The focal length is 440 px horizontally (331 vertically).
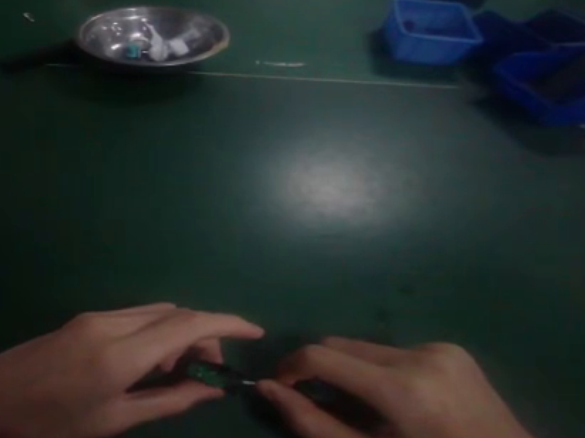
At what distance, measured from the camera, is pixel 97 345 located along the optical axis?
0.216 metres

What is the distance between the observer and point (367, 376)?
0.255 m

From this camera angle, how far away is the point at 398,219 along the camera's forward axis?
480 mm

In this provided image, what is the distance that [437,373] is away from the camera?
0.856 ft

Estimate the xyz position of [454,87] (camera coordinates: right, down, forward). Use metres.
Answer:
(0.202, -0.231, 0.634)

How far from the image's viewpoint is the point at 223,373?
285mm

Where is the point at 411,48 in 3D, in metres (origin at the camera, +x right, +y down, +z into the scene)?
(0.154, -0.304, 0.622)

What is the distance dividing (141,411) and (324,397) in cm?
10.0

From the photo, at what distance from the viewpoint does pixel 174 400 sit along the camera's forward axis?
25.9cm

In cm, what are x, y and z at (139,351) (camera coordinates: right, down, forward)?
(-7.6, 8.7, 22.1)

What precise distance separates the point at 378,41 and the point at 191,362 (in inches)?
25.02

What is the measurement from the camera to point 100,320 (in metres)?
0.237

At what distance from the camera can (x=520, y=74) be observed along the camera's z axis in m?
0.586

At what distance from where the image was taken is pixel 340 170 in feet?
1.683
